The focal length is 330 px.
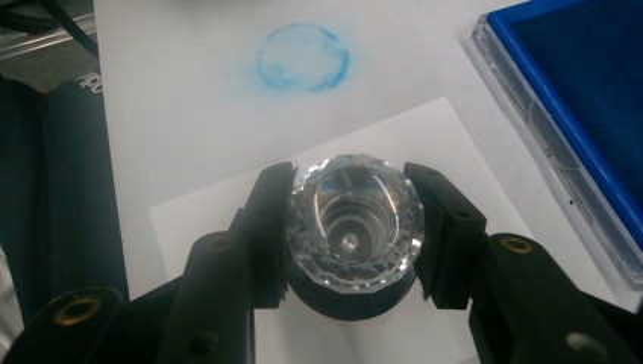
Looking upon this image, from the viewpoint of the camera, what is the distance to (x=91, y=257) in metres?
0.178

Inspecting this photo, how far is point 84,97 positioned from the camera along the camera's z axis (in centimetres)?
22.6

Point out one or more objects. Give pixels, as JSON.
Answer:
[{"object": "faceted glass stamp", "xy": [354, 222]}]

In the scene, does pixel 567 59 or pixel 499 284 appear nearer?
pixel 499 284

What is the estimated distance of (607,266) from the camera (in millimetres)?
132

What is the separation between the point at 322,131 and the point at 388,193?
0.079 metres

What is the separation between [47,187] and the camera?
20.1 centimetres

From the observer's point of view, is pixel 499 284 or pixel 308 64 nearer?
pixel 499 284

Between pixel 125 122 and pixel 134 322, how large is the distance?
0.444 feet

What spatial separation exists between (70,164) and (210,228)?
0.127 m

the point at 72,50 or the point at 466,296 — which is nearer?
the point at 466,296

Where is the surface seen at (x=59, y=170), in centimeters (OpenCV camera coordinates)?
(-16.3, -0.7, 20.4)

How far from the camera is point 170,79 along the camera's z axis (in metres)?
0.174

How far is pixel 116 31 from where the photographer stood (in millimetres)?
186

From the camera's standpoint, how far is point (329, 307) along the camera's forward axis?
0.306 ft

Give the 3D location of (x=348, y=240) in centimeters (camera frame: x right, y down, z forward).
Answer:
(0.7, 1.5, 8.6)

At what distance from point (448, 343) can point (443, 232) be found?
7.2cm

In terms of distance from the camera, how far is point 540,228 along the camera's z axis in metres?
0.139
